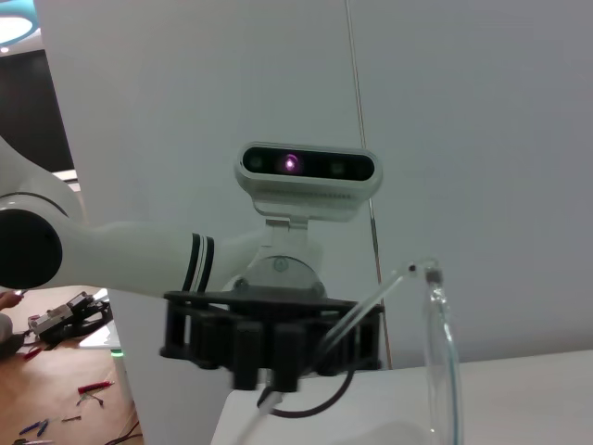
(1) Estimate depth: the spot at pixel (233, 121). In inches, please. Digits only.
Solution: 28.6
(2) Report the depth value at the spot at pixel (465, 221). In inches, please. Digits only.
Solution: 29.1
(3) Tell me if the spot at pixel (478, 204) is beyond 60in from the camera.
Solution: no
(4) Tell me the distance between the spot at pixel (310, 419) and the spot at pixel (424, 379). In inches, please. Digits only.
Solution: 6.4
